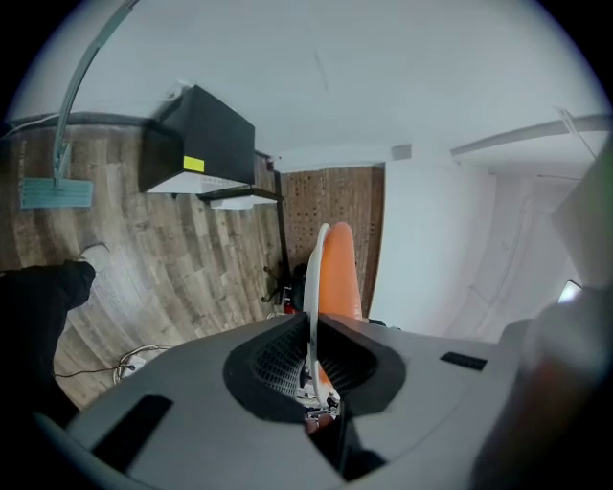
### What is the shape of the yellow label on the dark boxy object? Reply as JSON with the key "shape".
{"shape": "rectangle"}

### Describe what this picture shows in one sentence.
A sideways wide-angle view from a gripper shows an orange item and a white item at its center, with a wood-look floor, pale walls and a dark boxy object in the room beyond.

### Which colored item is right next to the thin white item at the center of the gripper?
The orange one

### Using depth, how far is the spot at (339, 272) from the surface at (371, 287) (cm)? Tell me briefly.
Approximately 226.4 centimetres.

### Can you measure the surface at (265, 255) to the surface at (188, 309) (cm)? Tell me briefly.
~107.8 centimetres

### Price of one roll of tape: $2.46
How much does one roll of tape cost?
$2.46

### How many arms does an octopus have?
Eight

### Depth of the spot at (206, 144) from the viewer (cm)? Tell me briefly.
The depth is 40.0 centimetres.

